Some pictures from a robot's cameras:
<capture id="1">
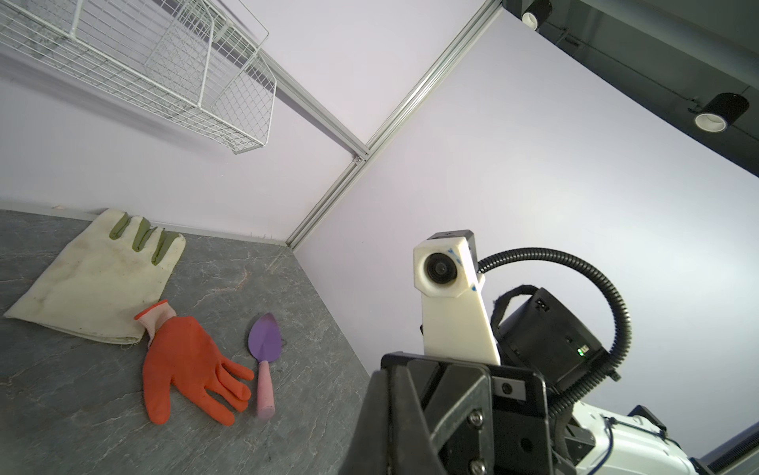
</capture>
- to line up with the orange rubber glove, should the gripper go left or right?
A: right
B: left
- B: left
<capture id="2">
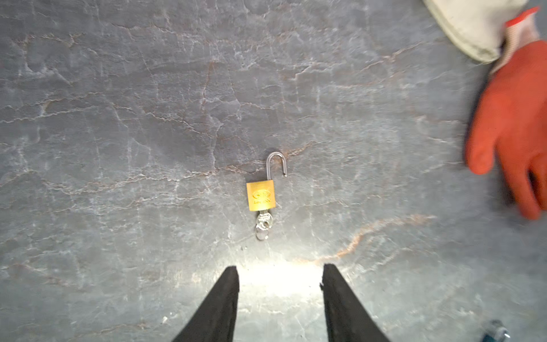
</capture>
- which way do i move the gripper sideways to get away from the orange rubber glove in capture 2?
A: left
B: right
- A: left
